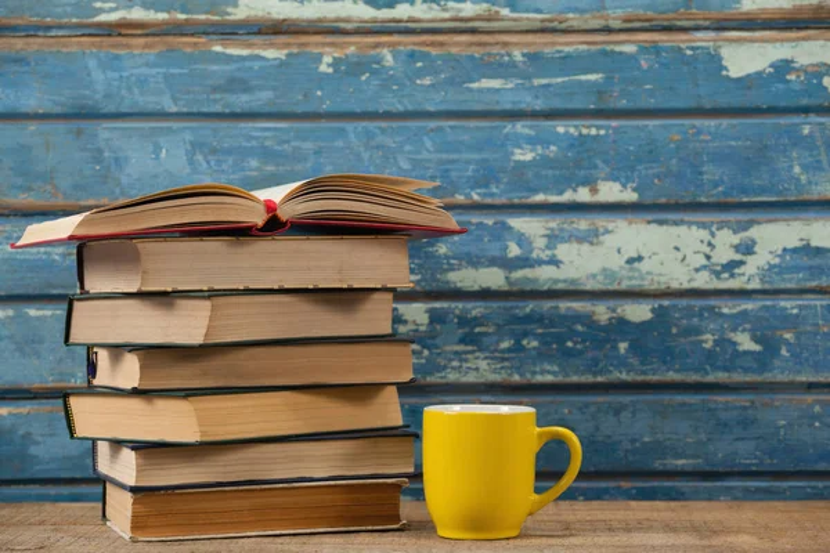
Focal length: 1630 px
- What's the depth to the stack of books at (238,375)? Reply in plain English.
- Roughly 46.5 inches.
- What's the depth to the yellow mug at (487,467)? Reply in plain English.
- Roughly 45.9 inches.
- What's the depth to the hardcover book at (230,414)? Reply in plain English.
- Roughly 46.2 inches.
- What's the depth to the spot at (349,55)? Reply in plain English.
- Roughly 56.3 inches.
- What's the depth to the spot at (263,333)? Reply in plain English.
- Roughly 46.4 inches.
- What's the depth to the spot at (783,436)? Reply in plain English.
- Roughly 55.9 inches.
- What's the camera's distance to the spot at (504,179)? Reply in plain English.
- 56.3 inches, roughly.
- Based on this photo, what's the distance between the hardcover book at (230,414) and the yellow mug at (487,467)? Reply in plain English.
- That's roughly 7.5 inches.
